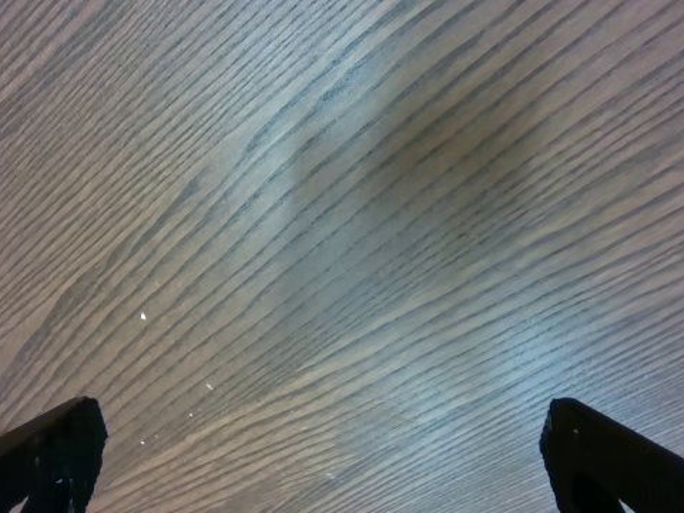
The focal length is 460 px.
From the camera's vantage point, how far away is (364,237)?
0.239 metres

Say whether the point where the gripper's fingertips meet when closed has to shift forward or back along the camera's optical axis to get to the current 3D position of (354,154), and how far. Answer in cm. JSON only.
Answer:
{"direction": "forward", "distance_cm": 13.0}

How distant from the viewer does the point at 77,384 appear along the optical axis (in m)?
0.288

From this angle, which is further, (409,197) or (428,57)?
(409,197)

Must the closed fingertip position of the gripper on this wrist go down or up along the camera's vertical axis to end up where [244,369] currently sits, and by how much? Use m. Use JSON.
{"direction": "down", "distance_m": 0.033}

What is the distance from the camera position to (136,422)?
0.294 meters

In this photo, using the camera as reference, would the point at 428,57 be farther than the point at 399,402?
No

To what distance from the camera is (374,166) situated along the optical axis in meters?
0.226

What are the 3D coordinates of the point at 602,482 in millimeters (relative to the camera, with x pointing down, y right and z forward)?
(37, 43, 78)

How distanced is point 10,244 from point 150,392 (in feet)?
0.397

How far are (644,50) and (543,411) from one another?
0.186 meters

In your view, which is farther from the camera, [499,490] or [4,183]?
[499,490]

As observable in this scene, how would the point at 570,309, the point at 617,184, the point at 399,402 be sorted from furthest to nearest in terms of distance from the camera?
the point at 399,402 > the point at 570,309 > the point at 617,184

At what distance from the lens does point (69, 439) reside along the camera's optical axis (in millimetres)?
81

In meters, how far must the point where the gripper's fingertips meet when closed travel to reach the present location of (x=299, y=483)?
0.234

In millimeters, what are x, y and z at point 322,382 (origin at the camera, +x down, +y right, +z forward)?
(74, -12, 271)

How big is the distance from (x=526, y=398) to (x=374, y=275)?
4.39 inches

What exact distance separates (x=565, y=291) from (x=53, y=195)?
0.277 meters

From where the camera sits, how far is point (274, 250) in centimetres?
24.5

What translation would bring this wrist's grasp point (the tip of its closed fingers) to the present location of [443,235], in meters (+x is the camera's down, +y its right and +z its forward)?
(-0.045, 0.056, 0.140)

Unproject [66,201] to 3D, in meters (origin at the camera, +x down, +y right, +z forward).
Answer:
(-0.030, -0.152, 0.246)

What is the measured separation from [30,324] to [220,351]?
0.402ft

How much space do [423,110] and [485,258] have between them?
0.080 meters

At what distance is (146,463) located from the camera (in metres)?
0.305

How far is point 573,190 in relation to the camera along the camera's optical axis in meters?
0.223

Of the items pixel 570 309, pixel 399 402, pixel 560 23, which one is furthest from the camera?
pixel 399 402

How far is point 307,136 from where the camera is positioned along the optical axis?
22.4cm
